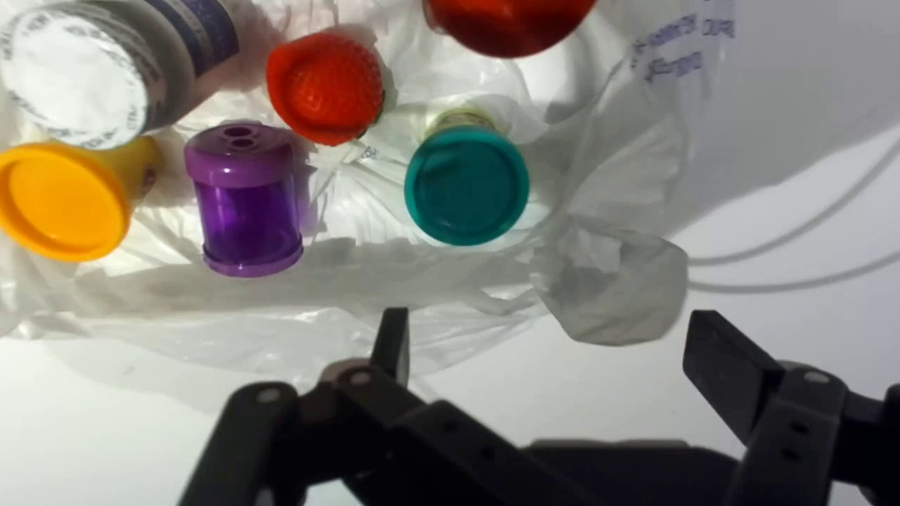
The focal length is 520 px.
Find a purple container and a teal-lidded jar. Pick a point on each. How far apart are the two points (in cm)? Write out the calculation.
Purple container: at (246, 203), depth ≈ 22.2 cm
Teal-lidded jar: at (466, 185), depth ≈ 20.6 cm
Difference in the image plane ≈ 9.5 cm
Depth difference = 22.2 - 20.6 = 1.6 cm
Straight-line distance = √(difference in the image plane² + depth difference²) = √(9.5² + 1.6²) = 9.6 cm
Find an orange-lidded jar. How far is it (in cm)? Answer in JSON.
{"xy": [61, 203], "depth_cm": 20.6}
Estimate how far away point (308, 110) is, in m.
0.198
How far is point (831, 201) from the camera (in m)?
0.290
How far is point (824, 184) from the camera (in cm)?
28.3
